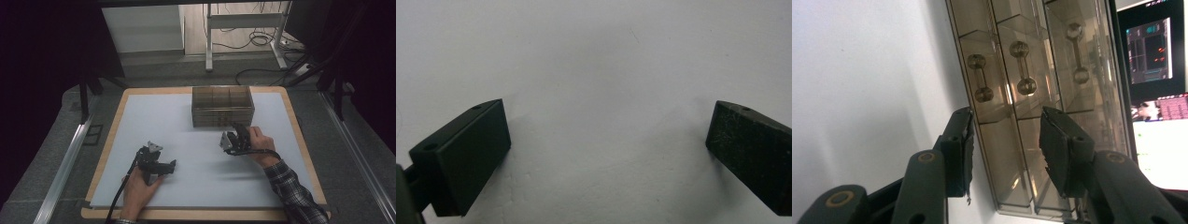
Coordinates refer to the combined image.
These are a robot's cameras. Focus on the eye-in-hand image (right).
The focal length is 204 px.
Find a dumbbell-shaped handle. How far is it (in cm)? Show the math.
Pixel: (1022, 67)
Opposite edges: (1017, 40), (1028, 95)
Size in pixels = √((1028 - 1017)² + (95 - 40)²) = 56 px
Physical size ≈ 3.8 cm
Distance from the camera = focal length × physical size / size in pixels = 204 × 3.8 / 56 = 13.8 cm
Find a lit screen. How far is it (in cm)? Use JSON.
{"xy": [1151, 51], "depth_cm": 127.1}
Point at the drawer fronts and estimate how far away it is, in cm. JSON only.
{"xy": [1011, 84], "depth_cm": 14.6}
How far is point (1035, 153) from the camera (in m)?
0.15
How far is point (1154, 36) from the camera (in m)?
1.24
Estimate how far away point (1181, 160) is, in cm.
132.5
